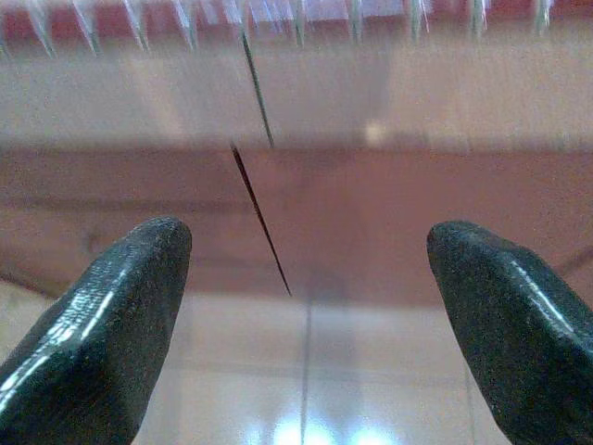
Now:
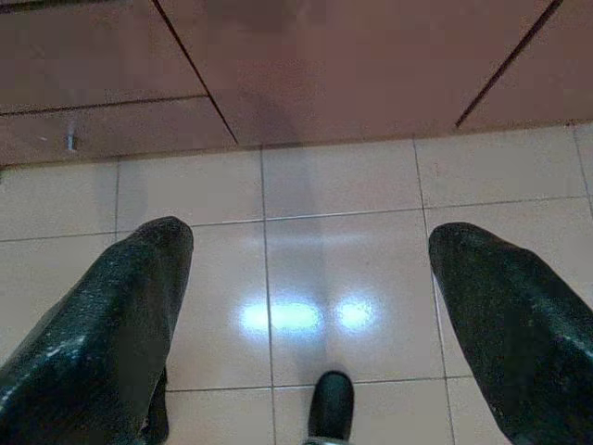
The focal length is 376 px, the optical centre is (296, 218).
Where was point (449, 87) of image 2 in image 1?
hidden
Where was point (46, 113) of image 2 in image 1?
hidden
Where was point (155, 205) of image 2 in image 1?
[201, 340]
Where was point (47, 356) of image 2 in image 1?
on the gripper
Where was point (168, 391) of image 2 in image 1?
out of view
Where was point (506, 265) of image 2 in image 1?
on the gripper
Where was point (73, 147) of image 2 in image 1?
hidden
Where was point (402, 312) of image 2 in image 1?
out of view
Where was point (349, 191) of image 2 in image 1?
[393, 353]
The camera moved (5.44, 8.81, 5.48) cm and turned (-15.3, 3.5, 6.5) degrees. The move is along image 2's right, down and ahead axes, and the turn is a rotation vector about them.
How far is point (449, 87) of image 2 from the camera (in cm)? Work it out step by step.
In image 1: hidden, so can't triangulate
Estimated depth ≈ 51.0 cm
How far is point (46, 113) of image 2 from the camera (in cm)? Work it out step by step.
In image 1: hidden, so can't triangulate
Estimated depth ≈ 54.1 cm
